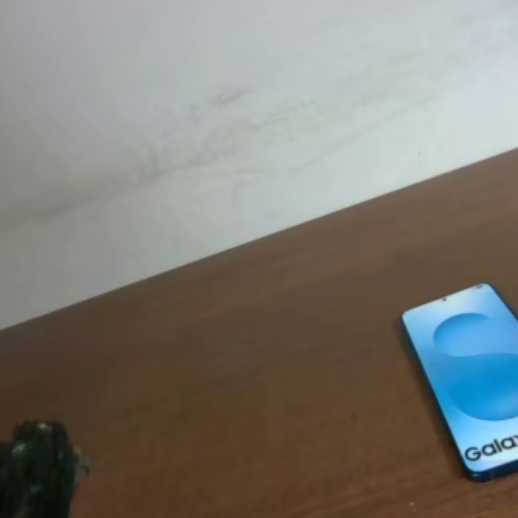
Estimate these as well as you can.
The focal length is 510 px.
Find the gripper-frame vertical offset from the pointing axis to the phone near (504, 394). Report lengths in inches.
The TCP, moving up or down in the gripper's own frame to center on the phone near (504, 394), needs to go 4.9 inches down.
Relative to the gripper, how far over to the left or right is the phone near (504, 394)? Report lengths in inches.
To be in line with the phone near (504, 394), the fingertips should slide 4.3 inches to the right.
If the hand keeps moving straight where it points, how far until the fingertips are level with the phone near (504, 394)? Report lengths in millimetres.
The approach depth from the fingertips to the phone near (504, 394) is about 167 millimetres.
